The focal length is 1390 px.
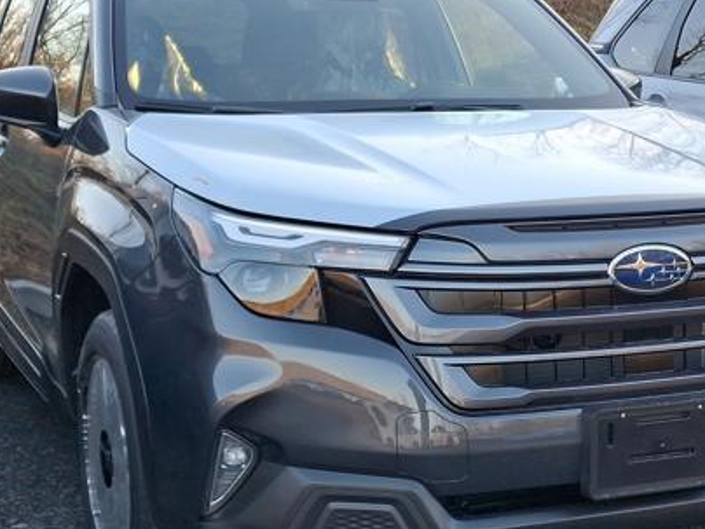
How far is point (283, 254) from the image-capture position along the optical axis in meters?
2.86

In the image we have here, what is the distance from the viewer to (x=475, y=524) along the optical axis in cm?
288

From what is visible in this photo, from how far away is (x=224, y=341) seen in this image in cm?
286

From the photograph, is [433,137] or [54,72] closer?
[433,137]

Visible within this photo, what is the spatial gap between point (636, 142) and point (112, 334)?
139cm

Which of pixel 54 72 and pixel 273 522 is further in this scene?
pixel 54 72

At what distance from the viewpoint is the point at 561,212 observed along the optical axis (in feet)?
9.52

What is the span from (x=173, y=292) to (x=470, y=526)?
799 mm

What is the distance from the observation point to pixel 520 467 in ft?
9.33

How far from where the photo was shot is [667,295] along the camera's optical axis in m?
2.92

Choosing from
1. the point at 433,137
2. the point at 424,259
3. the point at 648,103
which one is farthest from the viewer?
the point at 648,103

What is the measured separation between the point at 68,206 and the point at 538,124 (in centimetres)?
125

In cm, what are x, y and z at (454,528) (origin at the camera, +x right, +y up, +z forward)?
(21, -55, 286)

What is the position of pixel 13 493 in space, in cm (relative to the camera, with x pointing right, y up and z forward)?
(-105, -71, 436)

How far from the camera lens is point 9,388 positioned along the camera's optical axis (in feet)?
18.4

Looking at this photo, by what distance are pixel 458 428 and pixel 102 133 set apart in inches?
53.1

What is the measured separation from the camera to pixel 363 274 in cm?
282

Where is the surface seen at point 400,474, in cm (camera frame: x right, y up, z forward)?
(10, -43, 283)

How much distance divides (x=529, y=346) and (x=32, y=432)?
2.64 metres

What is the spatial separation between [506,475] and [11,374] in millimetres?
3344

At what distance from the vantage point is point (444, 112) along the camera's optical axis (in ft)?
12.7

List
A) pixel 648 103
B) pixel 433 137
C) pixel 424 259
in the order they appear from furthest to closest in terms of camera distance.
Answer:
pixel 648 103 > pixel 433 137 > pixel 424 259
